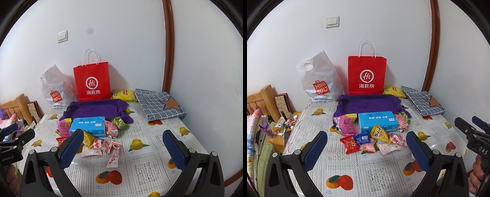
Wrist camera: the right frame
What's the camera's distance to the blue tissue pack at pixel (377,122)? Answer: ~14.0 inches
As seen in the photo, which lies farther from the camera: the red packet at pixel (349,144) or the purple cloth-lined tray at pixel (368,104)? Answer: The purple cloth-lined tray
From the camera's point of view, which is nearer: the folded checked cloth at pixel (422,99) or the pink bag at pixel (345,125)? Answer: The pink bag
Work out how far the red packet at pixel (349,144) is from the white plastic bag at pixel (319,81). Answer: ~15.0 inches
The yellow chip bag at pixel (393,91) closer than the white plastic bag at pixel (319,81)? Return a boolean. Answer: False
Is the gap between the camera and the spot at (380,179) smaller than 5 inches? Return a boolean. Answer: False
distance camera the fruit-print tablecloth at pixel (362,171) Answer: ~8.8 inches
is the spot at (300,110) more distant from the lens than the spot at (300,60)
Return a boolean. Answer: True
